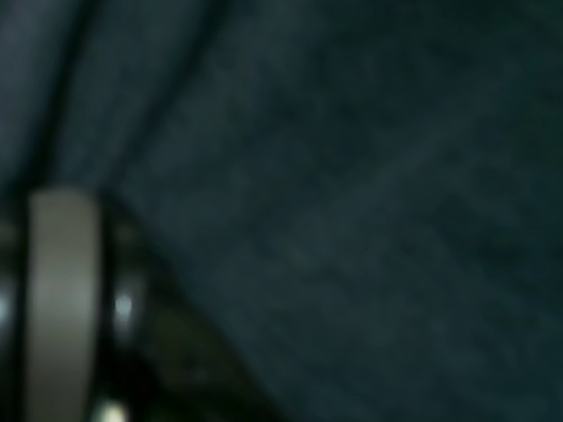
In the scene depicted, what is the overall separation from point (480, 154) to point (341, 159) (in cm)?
2.3

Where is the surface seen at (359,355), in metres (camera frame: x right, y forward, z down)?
(0.012, 0.132, 0.023)

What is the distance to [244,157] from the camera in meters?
0.13

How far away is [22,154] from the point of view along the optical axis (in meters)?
0.11

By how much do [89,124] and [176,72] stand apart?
0.050ft

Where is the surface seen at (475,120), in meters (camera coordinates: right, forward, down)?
(0.029, 0.144, -0.014)

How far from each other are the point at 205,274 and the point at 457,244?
0.136ft

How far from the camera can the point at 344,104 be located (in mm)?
136

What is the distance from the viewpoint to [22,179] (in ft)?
0.38

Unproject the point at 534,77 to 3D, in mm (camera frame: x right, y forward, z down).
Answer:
(39, 148, -21)

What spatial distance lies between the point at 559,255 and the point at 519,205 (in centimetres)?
1.1

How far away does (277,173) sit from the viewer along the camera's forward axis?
0.13 meters

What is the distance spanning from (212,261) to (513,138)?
0.174ft

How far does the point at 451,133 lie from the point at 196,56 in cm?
4.4

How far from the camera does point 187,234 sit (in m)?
0.13

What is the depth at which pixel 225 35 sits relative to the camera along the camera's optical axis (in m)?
0.13

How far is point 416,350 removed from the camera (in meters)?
0.14

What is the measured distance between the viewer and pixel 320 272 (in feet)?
0.43
